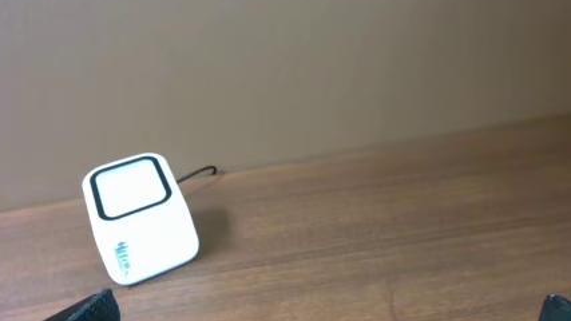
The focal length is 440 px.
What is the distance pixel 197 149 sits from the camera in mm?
643

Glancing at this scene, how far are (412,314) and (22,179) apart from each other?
0.581 m

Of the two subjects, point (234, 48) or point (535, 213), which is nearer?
point (535, 213)

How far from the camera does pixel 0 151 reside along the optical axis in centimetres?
63.8

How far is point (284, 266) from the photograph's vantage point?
42.6 centimetres

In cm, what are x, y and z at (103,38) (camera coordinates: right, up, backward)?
(-23.1, 15.7, -57.6)

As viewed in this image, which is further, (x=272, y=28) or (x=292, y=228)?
(x=272, y=28)

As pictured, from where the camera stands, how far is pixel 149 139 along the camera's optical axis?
63.5 cm

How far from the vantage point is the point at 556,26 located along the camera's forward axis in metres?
0.578

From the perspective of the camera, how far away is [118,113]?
61.8 cm

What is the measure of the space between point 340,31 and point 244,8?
5.09 inches

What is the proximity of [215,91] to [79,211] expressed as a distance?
0.822 ft

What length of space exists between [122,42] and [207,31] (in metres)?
0.110

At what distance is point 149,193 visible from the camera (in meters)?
0.471

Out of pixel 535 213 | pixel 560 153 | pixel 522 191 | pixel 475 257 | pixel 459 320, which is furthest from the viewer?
pixel 560 153

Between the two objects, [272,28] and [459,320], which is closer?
[459,320]

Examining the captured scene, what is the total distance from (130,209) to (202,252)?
86mm

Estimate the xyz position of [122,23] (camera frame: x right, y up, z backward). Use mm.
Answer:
(-205, 174, -569)

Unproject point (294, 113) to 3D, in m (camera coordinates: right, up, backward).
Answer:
(0.015, 0.068, -0.623)

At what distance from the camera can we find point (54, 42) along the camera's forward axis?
578 millimetres

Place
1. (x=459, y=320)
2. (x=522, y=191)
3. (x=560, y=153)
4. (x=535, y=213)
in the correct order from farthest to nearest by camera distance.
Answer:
(x=560, y=153) → (x=522, y=191) → (x=535, y=213) → (x=459, y=320)

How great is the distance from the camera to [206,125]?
62.8 cm

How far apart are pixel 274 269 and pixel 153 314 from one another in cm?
11.5
